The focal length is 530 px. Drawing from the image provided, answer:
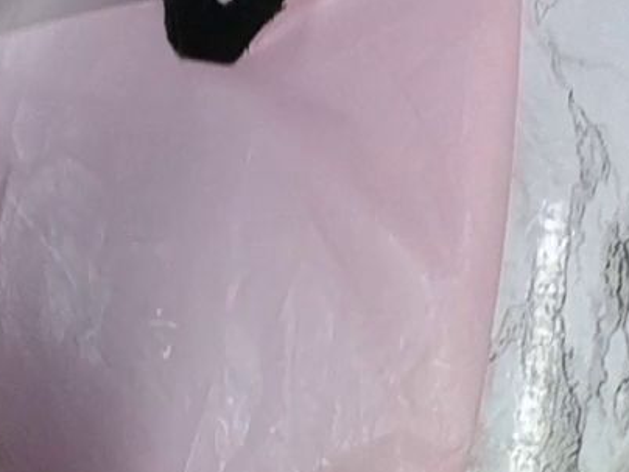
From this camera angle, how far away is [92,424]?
0.389ft

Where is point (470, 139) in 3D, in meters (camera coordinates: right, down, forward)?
(0.045, -0.028, 0.147)

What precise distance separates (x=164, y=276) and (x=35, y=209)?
44 mm

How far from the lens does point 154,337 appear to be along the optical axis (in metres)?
0.12

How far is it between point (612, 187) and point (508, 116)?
0.04m

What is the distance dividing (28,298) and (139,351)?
36 millimetres

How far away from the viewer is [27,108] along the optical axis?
14.2cm

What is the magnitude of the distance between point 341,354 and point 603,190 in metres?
0.09

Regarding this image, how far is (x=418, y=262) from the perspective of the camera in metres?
0.13

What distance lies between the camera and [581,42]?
16.3cm

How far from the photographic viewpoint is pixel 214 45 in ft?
0.40

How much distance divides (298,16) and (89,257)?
0.10m

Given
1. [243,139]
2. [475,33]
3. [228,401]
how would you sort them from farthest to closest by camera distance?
[475,33]
[243,139]
[228,401]

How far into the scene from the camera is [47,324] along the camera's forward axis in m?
0.12

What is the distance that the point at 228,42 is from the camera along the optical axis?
12.1cm

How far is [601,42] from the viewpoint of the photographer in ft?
0.54

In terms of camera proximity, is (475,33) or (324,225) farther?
(475,33)

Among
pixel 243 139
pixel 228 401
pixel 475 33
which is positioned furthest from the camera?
pixel 475 33

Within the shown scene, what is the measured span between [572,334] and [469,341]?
0.101 ft

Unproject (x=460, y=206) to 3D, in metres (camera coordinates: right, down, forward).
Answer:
(0.040, -0.008, 0.139)

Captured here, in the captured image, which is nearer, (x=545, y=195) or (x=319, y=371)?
(x=319, y=371)

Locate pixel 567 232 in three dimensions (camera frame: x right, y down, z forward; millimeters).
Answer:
(73, -1, 140)

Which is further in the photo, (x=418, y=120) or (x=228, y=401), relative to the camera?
(x=418, y=120)
